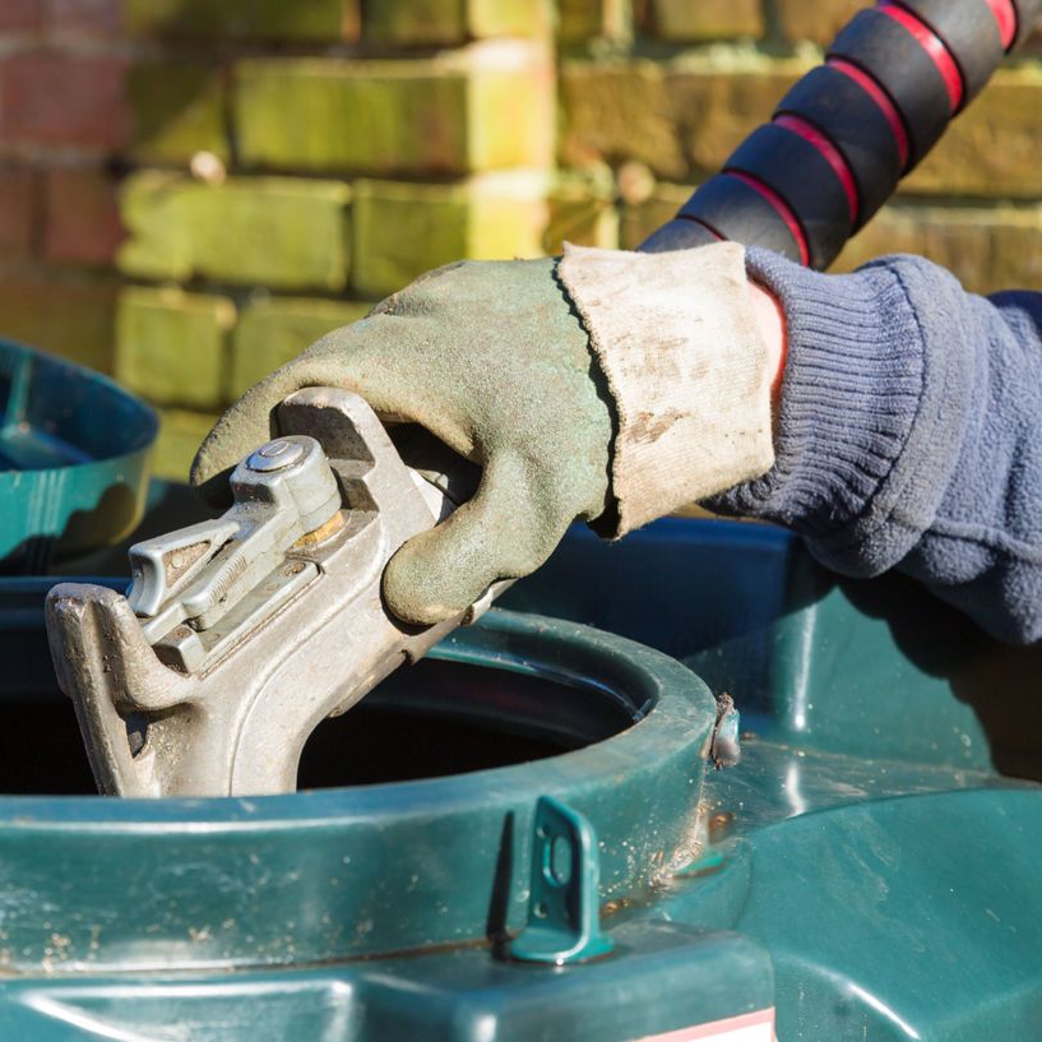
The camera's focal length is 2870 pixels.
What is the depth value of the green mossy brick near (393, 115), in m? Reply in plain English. Looks like 1.856 m.
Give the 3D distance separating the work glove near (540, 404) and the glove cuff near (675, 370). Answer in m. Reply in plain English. They're about 0.063 m apart.
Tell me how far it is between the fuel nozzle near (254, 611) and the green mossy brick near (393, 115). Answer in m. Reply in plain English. Best guess: 0.954 m.
